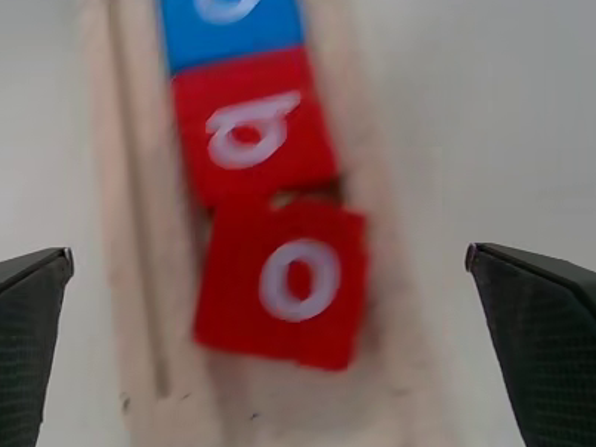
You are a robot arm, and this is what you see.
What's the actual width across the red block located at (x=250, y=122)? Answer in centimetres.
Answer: Around 3.1 cm, I'd say.
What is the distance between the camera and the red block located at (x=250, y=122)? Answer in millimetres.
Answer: About 128 mm.
